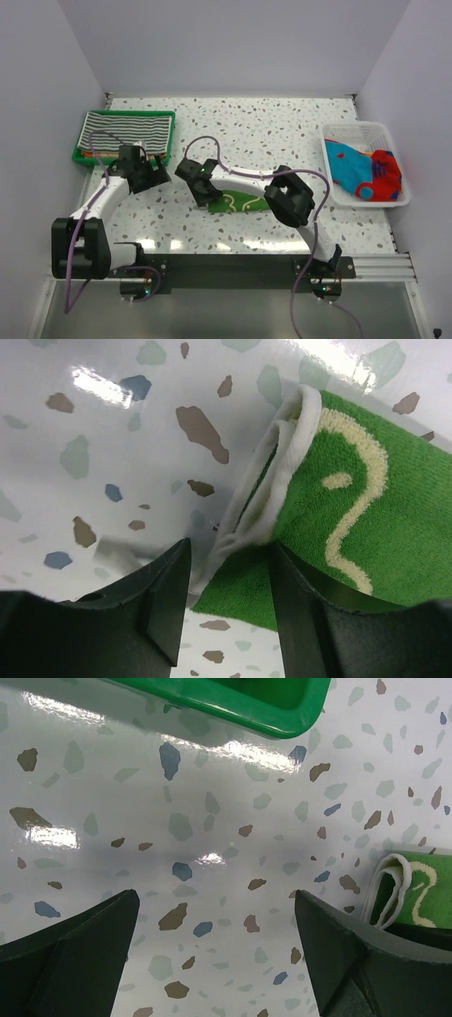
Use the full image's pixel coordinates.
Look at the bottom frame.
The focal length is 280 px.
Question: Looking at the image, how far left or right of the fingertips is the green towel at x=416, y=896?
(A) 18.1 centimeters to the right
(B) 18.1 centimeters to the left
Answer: A

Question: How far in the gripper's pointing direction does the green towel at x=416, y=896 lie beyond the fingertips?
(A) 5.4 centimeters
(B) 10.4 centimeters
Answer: A

